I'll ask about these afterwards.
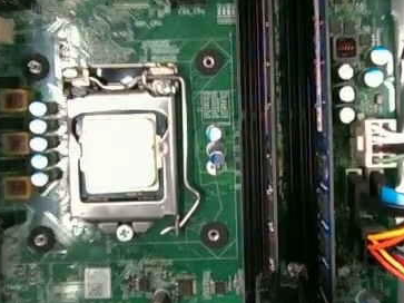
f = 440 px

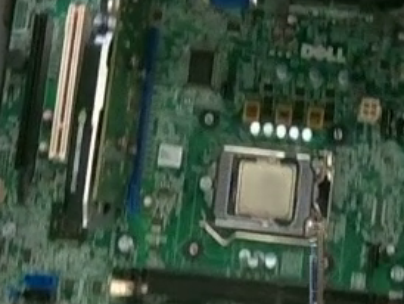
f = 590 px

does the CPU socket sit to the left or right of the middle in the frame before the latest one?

left

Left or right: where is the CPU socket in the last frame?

right

